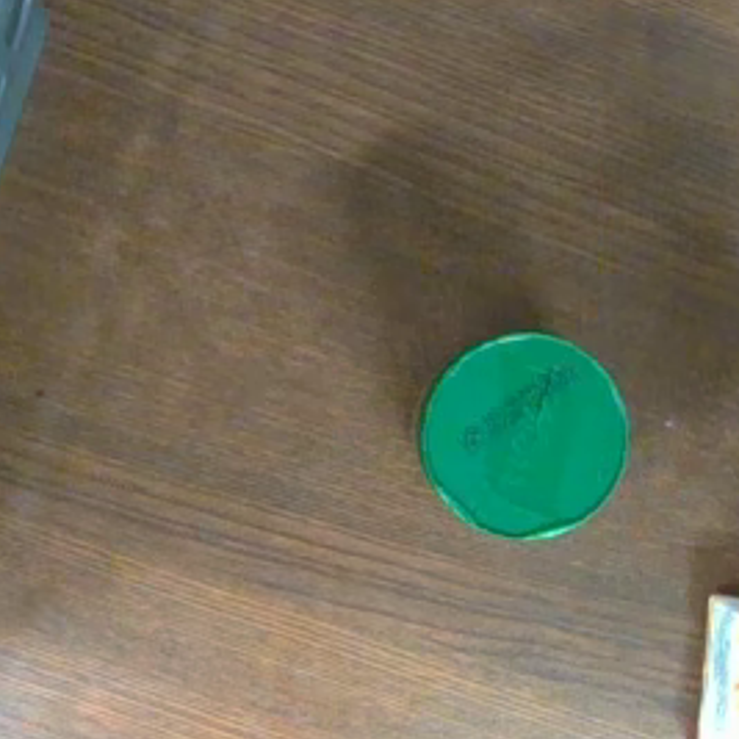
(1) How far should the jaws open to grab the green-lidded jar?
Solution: ~2.6 inches
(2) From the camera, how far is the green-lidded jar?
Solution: ~11.3 inches
